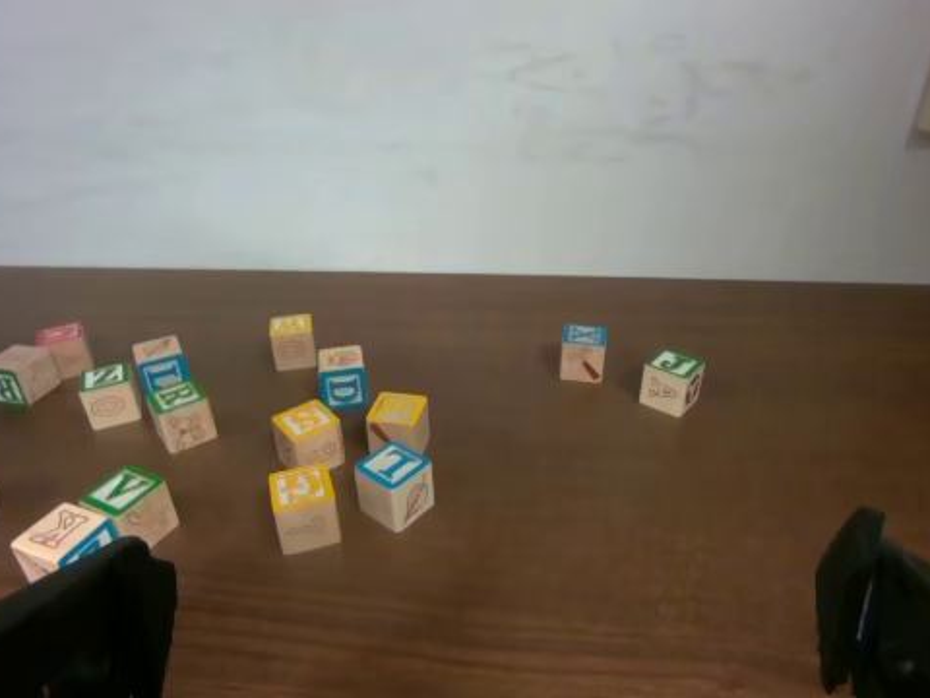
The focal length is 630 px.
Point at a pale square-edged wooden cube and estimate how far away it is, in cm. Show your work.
Location: (394, 474)
Opposite edges: (362, 510), (429, 460)
Apparent size = sqrt((429 - 362)^2 + (510 - 460)^2) = 84 px
Real size ≈ 4.5 cm
Depth = focal length * real size / apparent size = 630 * 4.5 / 84 = 33.8 cm
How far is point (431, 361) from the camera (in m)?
0.49
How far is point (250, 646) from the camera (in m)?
0.28
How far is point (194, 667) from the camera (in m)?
0.27
